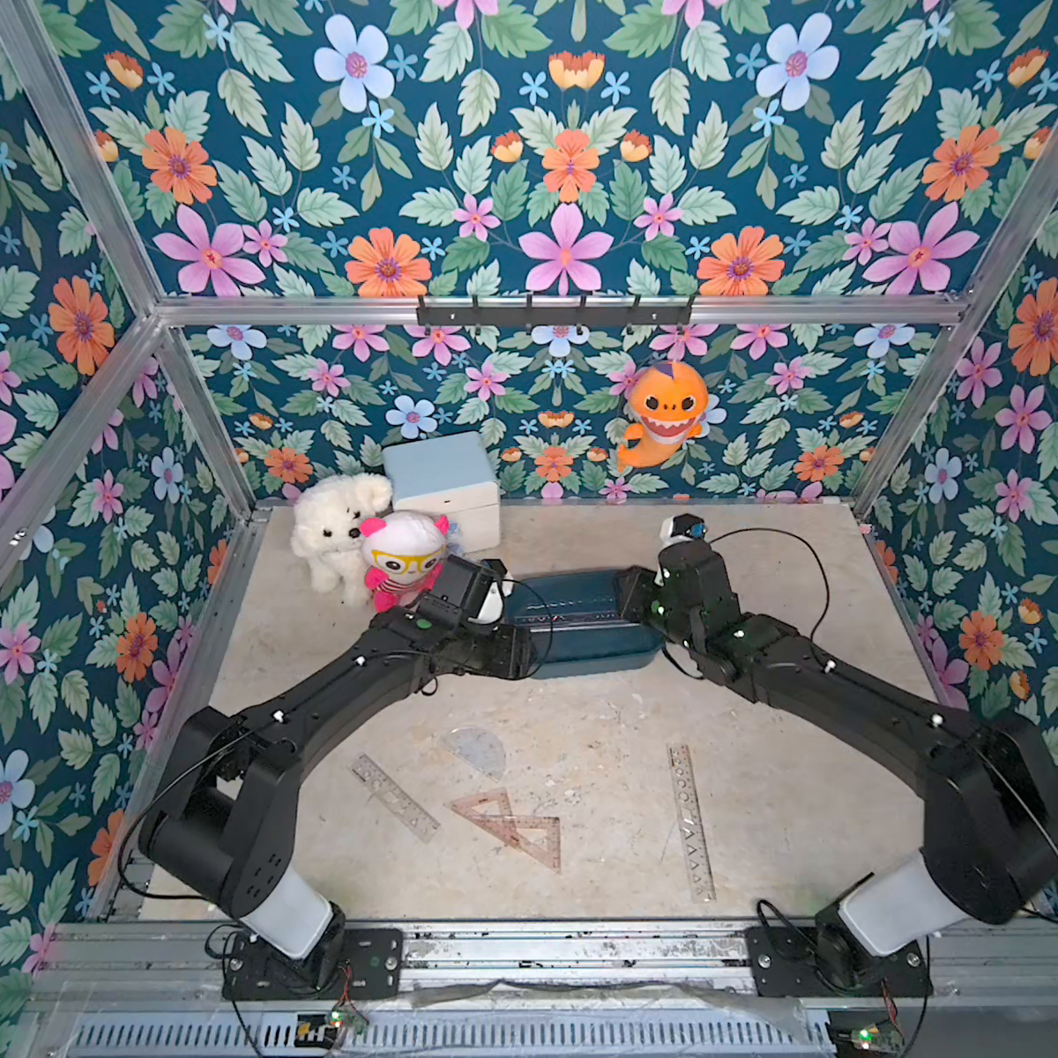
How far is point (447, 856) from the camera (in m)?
0.83
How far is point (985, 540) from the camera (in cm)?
95.7
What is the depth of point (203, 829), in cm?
44.8
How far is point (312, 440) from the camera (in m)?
1.16
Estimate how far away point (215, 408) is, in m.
1.10
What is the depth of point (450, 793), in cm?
88.5
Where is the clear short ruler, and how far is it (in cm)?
(420, 822), 86.0 cm
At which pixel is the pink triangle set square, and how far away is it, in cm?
(503, 823), 85.7 cm
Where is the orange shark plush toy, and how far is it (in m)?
(669, 398), 0.983 m
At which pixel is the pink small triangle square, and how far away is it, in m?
(540, 838), 0.847 m
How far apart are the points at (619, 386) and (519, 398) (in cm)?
16.8
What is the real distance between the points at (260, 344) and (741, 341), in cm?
75.4
